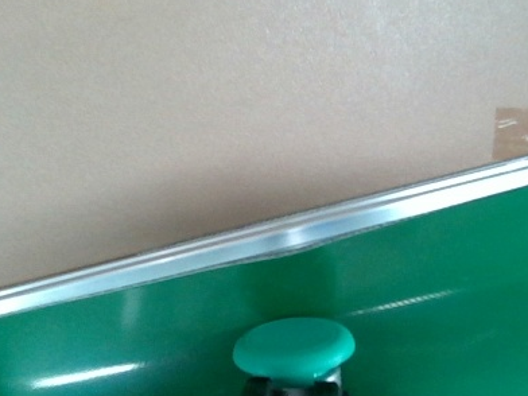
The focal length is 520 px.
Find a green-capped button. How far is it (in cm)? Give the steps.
Position in the image: (292, 349)
Opposite edges: (233, 352), (353, 352)
Apparent size = 353 − 233 = 120 px
True size ≈ 3.8 cm
Depth = focal length × true size / apparent size = 520 × 3.8 / 120 = 16.5 cm
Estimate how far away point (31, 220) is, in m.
0.240
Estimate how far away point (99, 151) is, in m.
0.234
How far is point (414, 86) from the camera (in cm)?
23.2
